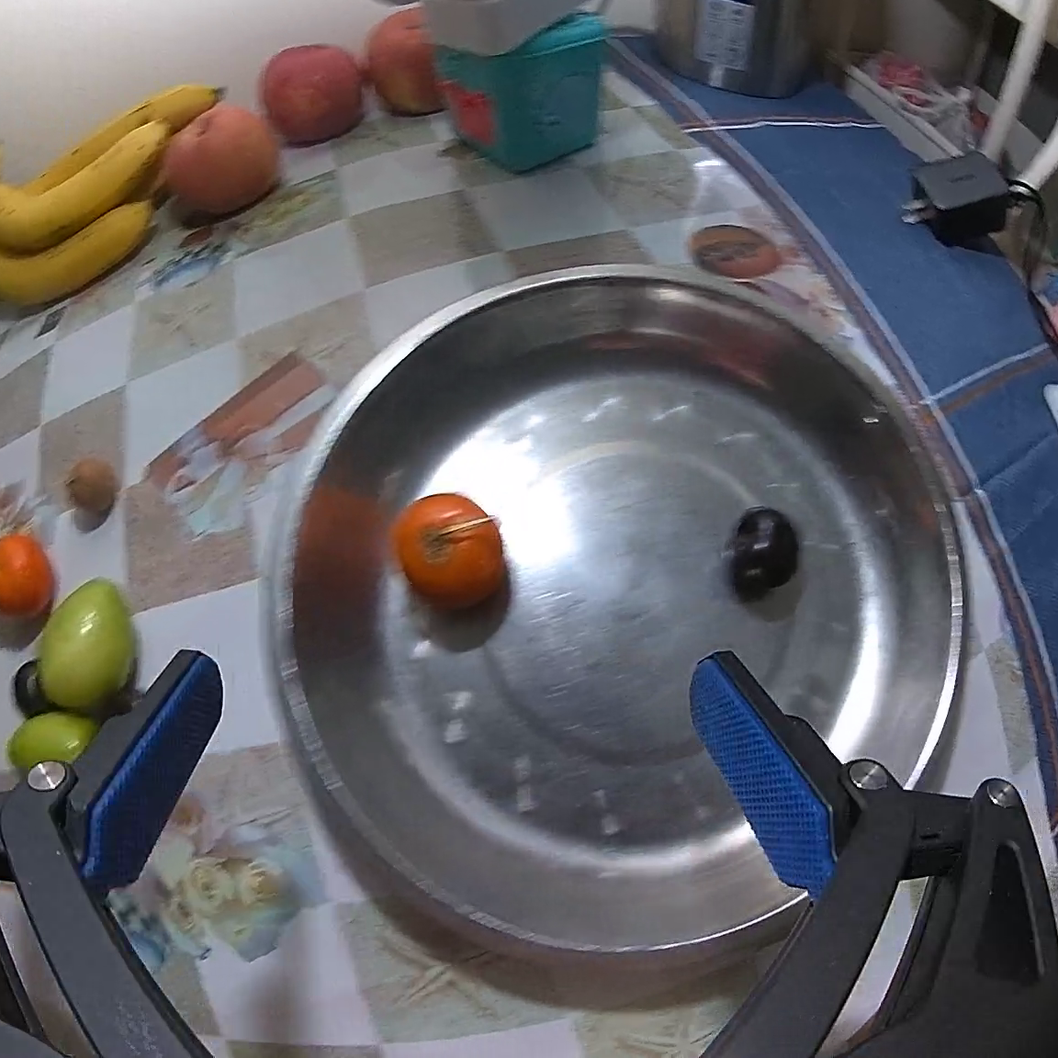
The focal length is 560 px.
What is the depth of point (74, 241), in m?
0.276
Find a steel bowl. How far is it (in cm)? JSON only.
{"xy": [512, 753], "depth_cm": 16.7}
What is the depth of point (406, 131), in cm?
31.1
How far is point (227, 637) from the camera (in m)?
0.196
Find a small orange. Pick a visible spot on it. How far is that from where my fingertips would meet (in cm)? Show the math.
Where the fingertips would meet: at (456, 651), depth ≈ 12.9 cm
Small orange: at (446, 542), depth ≈ 16.5 cm
Ahead = object depth − fingertip depth = 16.5 − 12.9 = 3.6 cm
Right of the fingertips ≈ -0.3 cm
Down from the fingertips ≈ -2.3 cm
Straight-line distance = √(ahead² + right² + down²) = √(3.6² + (-0.3)² + (-2.3)²) = 4.3 cm
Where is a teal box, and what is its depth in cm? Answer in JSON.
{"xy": [523, 106], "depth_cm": 23.4}
